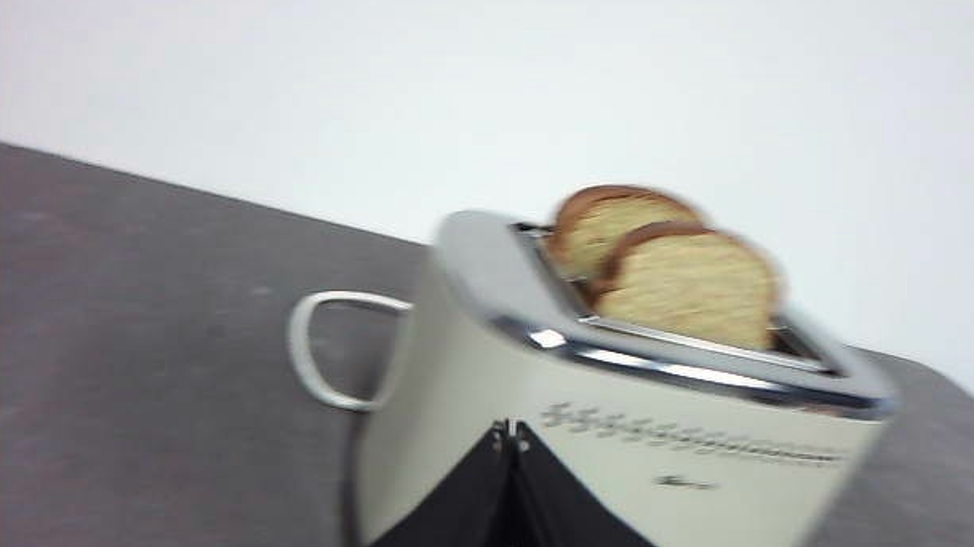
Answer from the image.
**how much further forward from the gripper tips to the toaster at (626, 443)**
The forward offset of the toaster at (626, 443) from the gripper's fingertips along the approach axis is 16.5 cm.

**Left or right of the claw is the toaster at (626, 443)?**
Relative to my fingers, the toaster at (626, 443) is on my right.

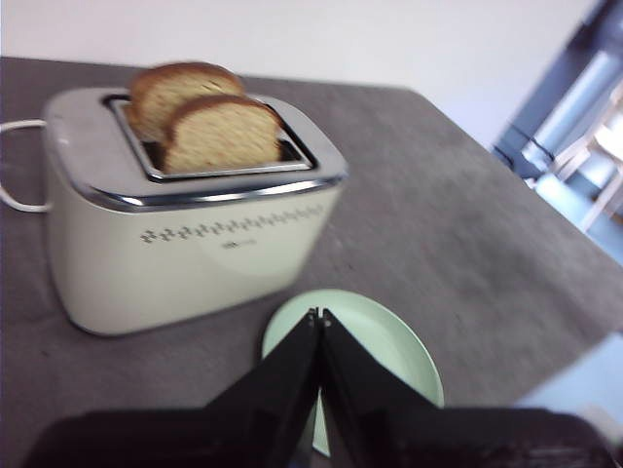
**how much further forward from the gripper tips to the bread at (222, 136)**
The forward offset of the bread at (222, 136) from the gripper's fingertips along the approach axis is 25.2 cm.

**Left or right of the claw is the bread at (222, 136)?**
Relative to my fingers, the bread at (222, 136) is on my left.

